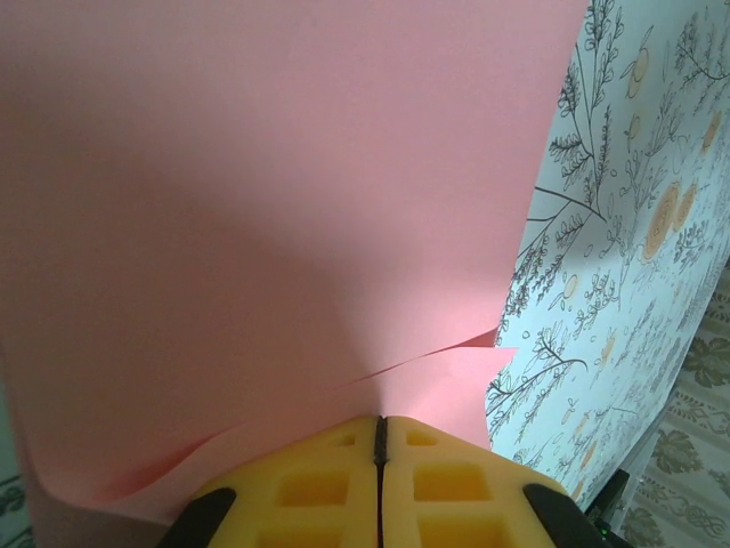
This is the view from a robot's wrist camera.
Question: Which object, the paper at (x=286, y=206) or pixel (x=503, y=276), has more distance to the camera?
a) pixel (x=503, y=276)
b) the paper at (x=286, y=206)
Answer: a

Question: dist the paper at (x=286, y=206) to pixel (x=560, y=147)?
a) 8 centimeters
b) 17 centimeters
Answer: a

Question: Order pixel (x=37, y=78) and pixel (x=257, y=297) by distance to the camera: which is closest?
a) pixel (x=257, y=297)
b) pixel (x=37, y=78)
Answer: b

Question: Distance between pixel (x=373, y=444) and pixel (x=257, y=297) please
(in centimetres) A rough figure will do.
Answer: 3 centimeters

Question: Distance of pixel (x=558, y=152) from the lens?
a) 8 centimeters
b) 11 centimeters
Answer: b

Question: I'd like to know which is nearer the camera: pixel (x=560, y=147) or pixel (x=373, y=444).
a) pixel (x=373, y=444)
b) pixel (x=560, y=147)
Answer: a

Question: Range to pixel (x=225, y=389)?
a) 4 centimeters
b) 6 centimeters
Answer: b

